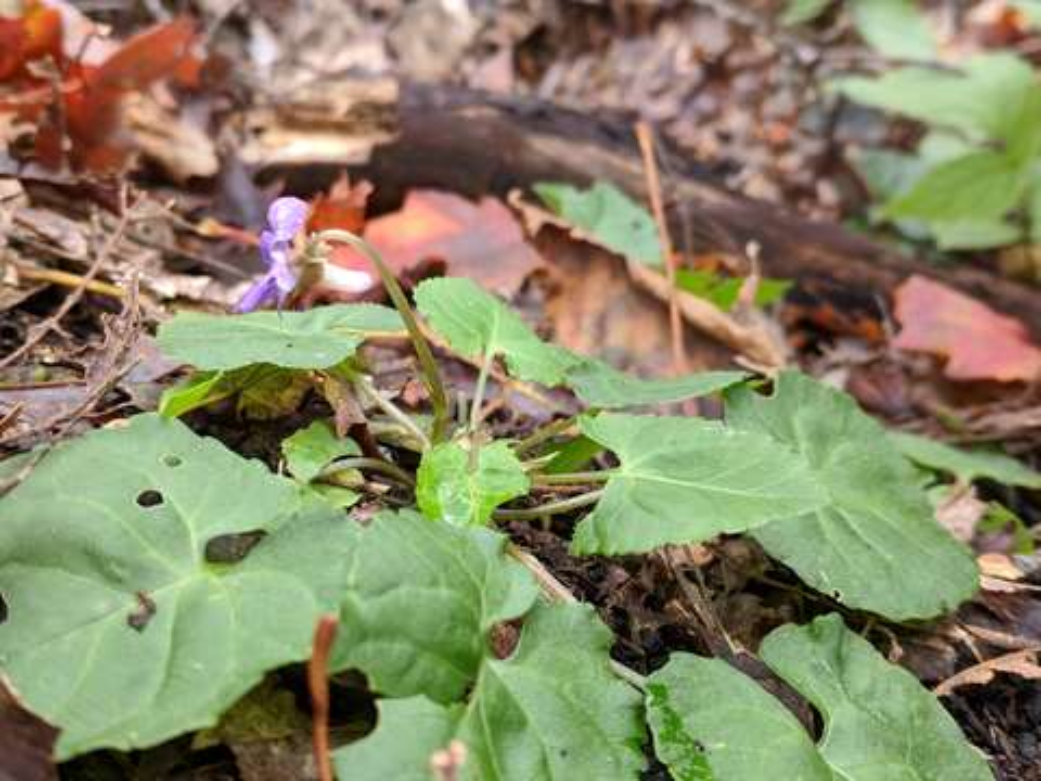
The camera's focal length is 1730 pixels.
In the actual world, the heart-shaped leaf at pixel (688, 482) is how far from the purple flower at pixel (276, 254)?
~9.0 cm.
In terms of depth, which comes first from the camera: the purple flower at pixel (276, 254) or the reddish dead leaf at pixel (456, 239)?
The purple flower.
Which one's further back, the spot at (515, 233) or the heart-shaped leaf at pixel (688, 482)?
The spot at (515, 233).
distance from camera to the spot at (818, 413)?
~37.5 cm.
